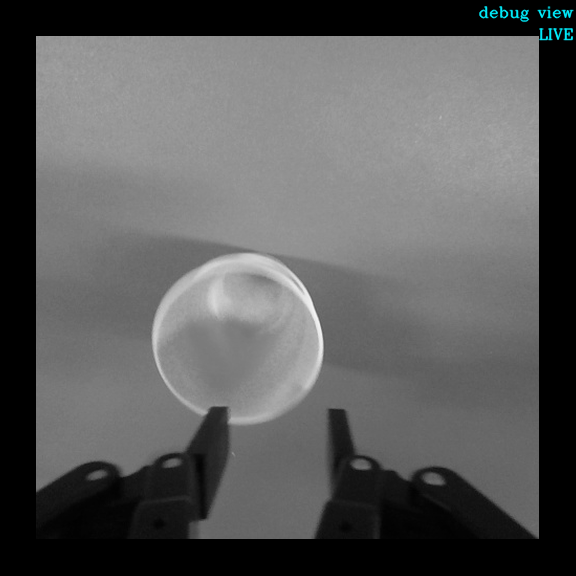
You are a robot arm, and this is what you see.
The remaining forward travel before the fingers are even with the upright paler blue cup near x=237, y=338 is 11.4 centimeters.
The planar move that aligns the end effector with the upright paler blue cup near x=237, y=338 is 3.4 centimeters to the left and 2.1 centimeters up.
